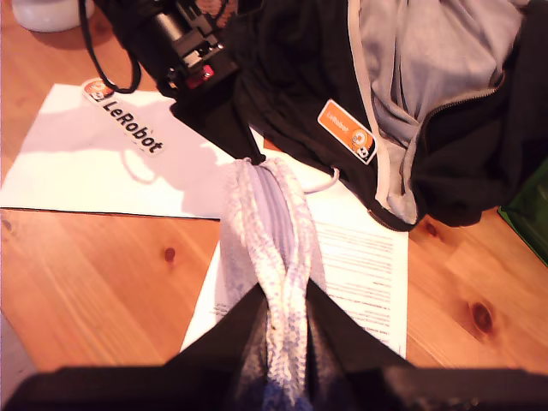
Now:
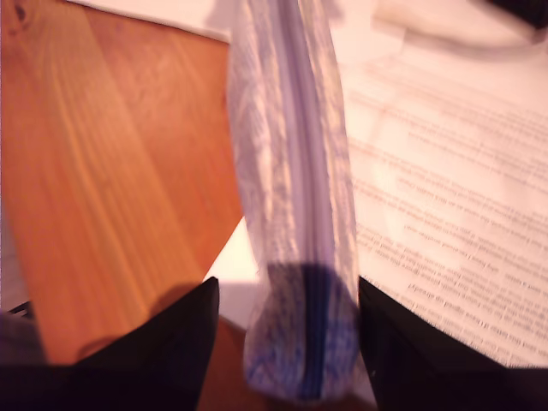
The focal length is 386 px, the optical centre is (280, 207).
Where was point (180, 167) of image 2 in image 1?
[144, 305]
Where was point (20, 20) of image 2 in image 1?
[9, 230]
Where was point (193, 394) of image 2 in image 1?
on the gripper
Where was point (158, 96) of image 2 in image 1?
[119, 262]
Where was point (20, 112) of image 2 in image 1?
[25, 294]
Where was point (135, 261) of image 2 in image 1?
hidden
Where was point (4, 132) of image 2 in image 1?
[17, 310]
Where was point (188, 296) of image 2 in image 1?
on the gripper
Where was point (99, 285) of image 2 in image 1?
hidden
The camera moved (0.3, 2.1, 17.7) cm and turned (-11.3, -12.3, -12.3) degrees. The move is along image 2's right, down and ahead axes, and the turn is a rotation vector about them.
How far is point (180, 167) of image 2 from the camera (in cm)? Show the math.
In image 1: (144, 305)
Lens distortion: small
Without the rotation = (144, 305) rotated by (11.3, 12.3, 12.3) degrees = (225, 204)
Shift in x = 225 - 180 = 45 px
Pixels from centre = 225 - 280 = -55 px
Depth = (focal length * move right - pixels from centre * move ahead) / shift = (386 * 0.3 - (-55) * 17.7) / 45 = (115.8 - (-973.5)) / 45 = 1089.3 / 45 = 24.2 cm
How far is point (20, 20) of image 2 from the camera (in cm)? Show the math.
In image 1: (9, 230)
Lens distortion: small
Without the rotation = (9, 230) rotated by (11.3, 12.3, 12.3) degrees = (122, 111)
Shift in x = 122 - 20 = 102 px
Pixels from centre = 122 - 280 = -158 px
Depth = (focal length * move right - pixels from centre * move ahead) / shift = (386 * 0.3 - (-158) * 17.7) / 102 = (115.8 - (-2796.6)) / 102 = 2912.4 / 102 = 28.6 cm
